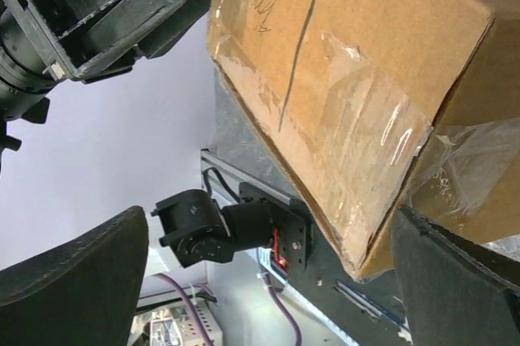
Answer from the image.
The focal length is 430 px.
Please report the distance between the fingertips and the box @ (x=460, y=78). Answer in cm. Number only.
7.4
